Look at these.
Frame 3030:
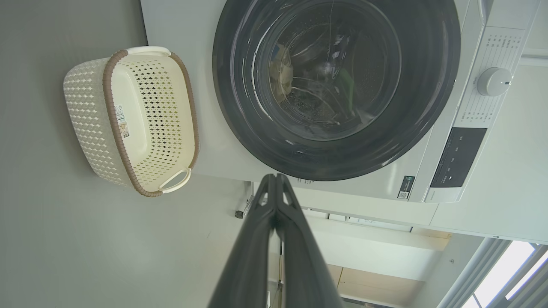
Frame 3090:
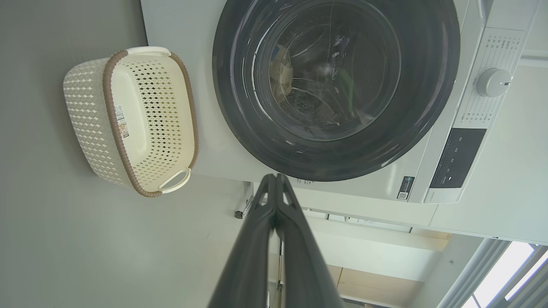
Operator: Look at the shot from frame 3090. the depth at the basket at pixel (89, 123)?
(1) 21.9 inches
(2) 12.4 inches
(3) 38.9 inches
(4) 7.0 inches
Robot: (2) 12.4 inches
